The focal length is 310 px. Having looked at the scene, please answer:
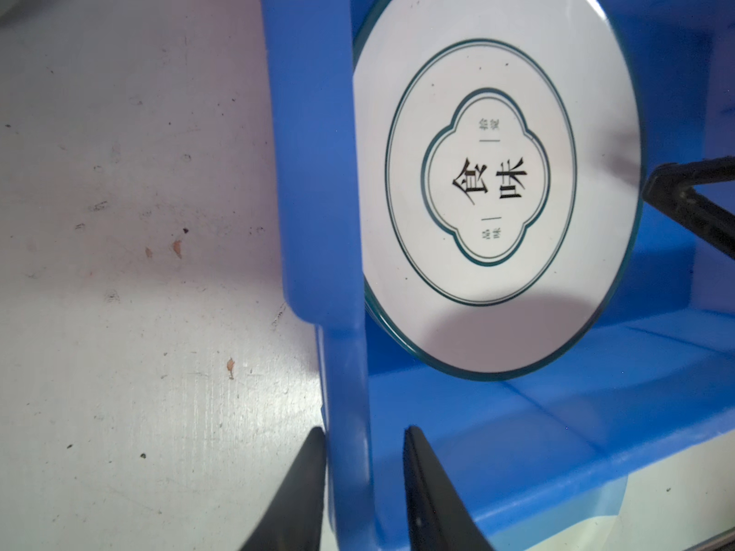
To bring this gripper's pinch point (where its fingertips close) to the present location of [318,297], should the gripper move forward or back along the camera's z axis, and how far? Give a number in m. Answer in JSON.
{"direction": "back", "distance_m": 0.022}

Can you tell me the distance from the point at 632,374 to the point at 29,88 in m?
0.310

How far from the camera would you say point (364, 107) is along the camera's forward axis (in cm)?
13.6

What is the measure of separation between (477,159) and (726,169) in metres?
0.110

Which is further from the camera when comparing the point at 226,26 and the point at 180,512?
the point at 180,512

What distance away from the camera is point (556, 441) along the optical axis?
125mm

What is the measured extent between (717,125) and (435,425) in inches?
11.30

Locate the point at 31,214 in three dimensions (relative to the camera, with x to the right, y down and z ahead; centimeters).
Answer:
(-14.4, -2.4, 13.0)

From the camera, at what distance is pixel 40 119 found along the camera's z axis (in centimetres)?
12.7

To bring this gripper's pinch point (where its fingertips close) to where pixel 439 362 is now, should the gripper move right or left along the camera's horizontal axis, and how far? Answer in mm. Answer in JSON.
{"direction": "right", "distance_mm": 37}

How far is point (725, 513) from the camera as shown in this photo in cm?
35.8

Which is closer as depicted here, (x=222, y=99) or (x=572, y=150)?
(x=222, y=99)

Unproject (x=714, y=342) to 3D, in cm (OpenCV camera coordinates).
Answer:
(21.7, 3.9, 19.5)

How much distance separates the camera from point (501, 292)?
18.1 cm

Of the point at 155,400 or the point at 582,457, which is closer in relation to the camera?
the point at 582,457

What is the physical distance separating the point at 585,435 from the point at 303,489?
0.392 ft

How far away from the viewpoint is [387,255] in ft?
0.495

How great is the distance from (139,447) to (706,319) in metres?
0.369

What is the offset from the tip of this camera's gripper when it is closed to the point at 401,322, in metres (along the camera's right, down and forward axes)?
(0.018, -0.028, 0.055)

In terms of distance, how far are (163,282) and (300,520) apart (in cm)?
13.0

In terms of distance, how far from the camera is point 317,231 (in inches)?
2.79

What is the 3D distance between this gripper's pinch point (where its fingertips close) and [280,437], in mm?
104

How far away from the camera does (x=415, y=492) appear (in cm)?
7.2

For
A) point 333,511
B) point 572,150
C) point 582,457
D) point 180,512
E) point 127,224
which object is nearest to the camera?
point 333,511

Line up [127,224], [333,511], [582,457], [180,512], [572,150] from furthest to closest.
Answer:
[572,150]
[180,512]
[127,224]
[582,457]
[333,511]

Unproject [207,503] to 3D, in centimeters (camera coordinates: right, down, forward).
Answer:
(-8.8, 11.7, 17.0)

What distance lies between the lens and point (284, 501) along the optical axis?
2.58 inches
